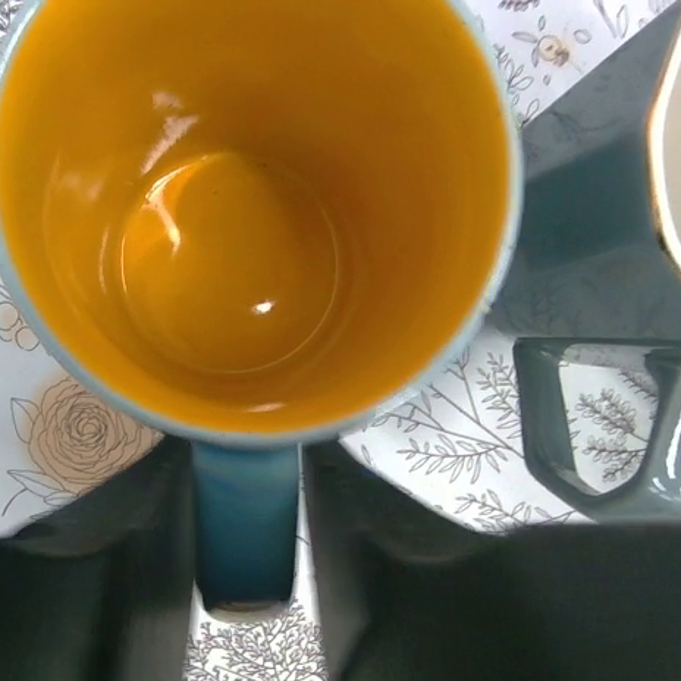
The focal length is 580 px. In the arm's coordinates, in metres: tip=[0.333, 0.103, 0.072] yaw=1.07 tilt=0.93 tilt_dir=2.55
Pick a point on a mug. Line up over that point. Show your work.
Mug: at (251, 213)
Spot straight below the gripper: (253, 427)
Gap right in the image ≈ 0.000 m
Gap up in the image ≈ 0.056 m
Image right, in the arm's axes = (cos(yaw), sin(yaw)) = (cos(1.07), sin(1.07)) = (0.480, 0.877)
Image up, in the arm's axes = (-sin(yaw), cos(yaw)) = (-0.877, 0.480)
Move = gap right · image right + gap up · image up = 0.000 · (0.480, 0.877) + 0.056 · (-0.877, 0.480) = (-0.049, 0.027) m
Goal = tip + move = (0.333, 0.103) + (-0.049, 0.027) = (0.284, 0.130) m
Length of the move = √((-0.049)² + 0.027²) = 0.056 m
Lined up to begin with (within 0.02 m)? 0.056 ≥ 0.02, so no
